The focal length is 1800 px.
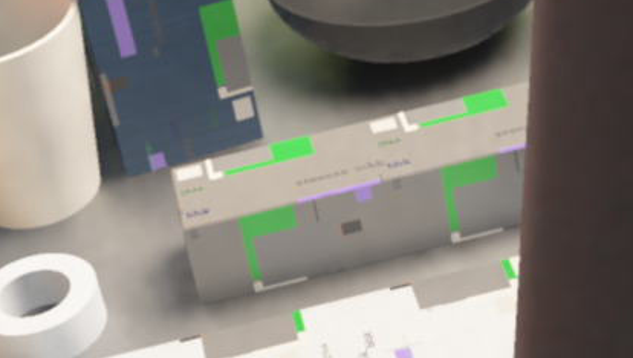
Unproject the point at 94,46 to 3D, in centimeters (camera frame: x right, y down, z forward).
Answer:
(-10.0, -5.9, 80.6)

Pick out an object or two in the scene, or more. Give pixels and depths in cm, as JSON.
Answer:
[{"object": "cup", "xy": [11, 100], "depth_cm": 77.8}, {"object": "box", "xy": [353, 195], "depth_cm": 74.0}]

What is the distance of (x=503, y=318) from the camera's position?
717mm

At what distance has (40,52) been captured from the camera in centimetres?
77.2

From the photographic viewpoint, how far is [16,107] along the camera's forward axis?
0.781m

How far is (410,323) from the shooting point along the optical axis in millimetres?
725

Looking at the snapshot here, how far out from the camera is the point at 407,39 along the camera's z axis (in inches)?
33.11

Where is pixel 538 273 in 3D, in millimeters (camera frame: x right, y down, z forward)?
(35, 15, 282)

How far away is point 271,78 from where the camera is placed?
2.951ft

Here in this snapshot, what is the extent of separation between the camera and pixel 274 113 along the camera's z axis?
2.861 feet

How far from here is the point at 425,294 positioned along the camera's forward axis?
738mm
